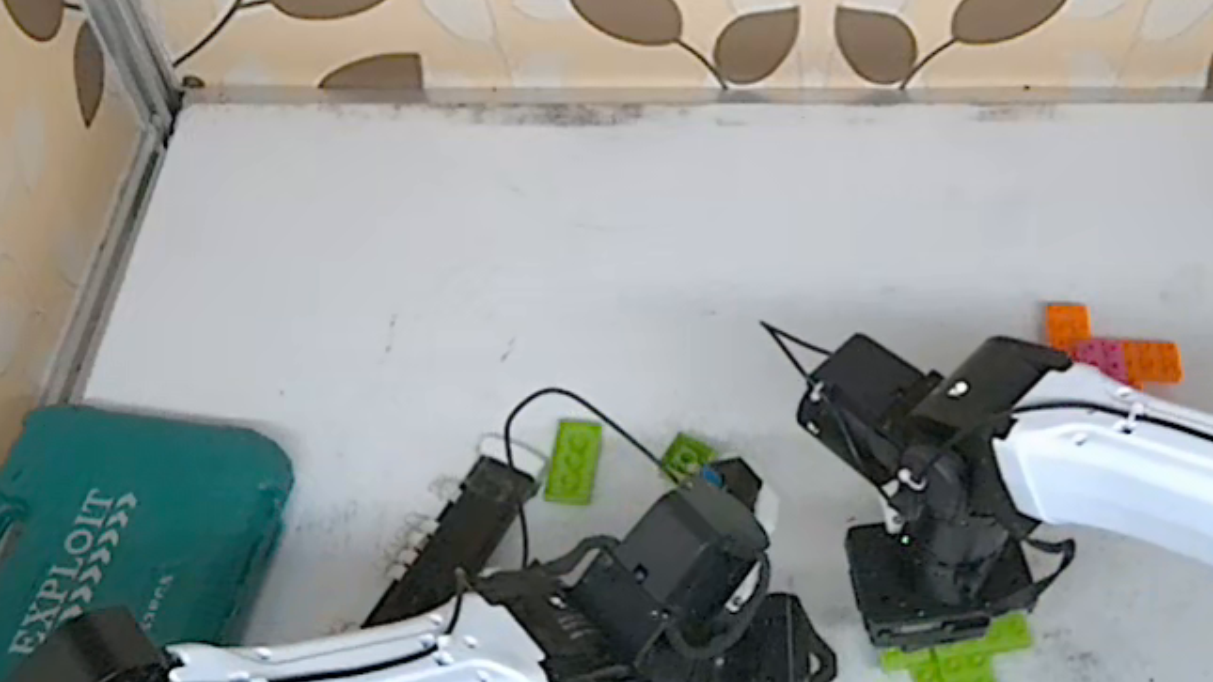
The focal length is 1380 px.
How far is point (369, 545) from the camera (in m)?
0.961
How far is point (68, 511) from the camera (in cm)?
92.1
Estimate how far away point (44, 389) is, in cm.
109.7
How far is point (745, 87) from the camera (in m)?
1.260
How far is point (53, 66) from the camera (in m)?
1.153
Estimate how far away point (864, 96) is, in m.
1.254
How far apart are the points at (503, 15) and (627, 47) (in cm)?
11.1
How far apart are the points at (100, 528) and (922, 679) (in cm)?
54.7
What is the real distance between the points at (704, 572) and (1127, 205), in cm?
60.2
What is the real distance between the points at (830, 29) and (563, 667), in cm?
72.2
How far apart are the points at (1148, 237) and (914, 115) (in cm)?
22.7
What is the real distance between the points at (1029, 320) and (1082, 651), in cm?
26.0
